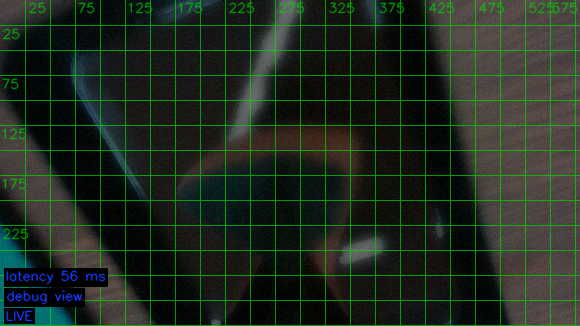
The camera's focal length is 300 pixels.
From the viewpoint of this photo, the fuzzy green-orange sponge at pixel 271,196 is 8.2 cm away.
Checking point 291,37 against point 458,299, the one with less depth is point 291,37.
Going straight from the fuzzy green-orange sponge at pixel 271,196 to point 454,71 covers 14.1 cm.
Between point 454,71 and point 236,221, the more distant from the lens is point 454,71.
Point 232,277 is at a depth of 20.1 cm.
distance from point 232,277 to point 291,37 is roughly 15.8 cm
